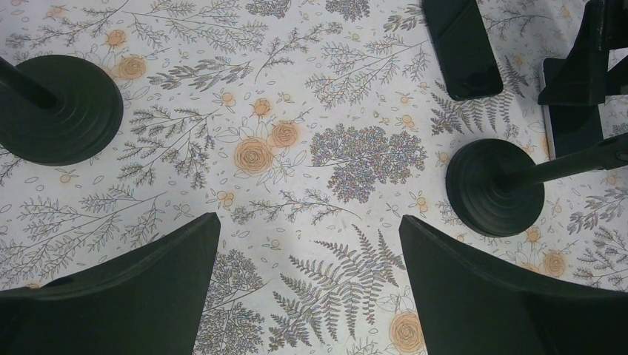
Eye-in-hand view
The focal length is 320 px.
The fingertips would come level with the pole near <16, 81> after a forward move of 14.3 cm.
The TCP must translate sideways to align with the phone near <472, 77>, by 19.2 cm right.
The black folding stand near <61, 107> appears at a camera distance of 29.9 cm.
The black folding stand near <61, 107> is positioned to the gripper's left.
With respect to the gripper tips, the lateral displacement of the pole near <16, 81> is 23.9 cm left.
